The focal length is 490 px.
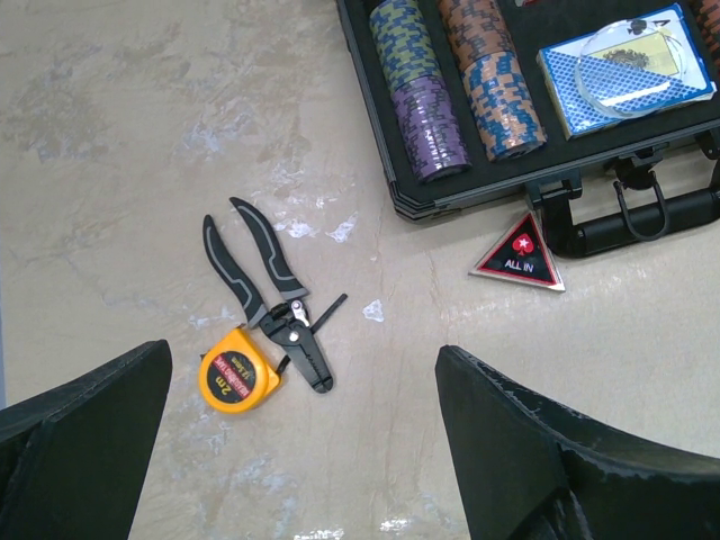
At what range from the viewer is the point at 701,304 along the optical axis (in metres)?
0.363

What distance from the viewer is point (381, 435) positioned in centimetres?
37.3

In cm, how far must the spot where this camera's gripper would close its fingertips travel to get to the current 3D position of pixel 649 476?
10.4

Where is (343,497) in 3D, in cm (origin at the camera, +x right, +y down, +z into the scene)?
(-1.3, 17.4, 36.9)

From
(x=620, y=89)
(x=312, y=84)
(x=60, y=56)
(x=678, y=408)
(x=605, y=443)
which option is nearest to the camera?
(x=605, y=443)

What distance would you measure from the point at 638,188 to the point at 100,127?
0.450m

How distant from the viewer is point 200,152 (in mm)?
423

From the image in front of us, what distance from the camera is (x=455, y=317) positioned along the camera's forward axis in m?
0.380

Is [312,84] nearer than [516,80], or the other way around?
[516,80]

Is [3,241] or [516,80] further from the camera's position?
[3,241]

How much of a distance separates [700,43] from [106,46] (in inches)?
19.26

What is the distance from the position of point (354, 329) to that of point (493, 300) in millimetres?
109

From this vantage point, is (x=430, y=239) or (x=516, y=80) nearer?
(x=516, y=80)

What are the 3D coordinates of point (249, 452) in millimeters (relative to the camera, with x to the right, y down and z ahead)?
(-89, 146, 381)

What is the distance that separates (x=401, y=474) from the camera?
367 millimetres

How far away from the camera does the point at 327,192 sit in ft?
1.330

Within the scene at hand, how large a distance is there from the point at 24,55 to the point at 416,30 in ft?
1.297

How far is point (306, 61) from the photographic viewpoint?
42.5 cm

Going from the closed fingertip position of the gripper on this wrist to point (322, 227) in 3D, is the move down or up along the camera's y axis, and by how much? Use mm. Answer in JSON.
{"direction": "up", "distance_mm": 60}

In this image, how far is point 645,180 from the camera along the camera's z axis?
0.345 m

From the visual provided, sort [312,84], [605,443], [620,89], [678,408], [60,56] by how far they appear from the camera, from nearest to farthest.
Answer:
[605,443] → [620,89] → [678,408] → [312,84] → [60,56]

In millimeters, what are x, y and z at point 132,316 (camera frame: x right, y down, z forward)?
(-198, 41, 408)

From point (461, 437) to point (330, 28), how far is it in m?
0.401

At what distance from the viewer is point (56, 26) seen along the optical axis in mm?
461

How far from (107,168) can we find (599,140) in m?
0.404

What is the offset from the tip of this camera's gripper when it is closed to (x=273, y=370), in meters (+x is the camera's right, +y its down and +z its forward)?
(-0.050, 0.053, 0.227)

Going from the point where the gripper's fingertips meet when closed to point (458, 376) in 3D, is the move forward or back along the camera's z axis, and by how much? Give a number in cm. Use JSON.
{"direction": "back", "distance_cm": 2.0}
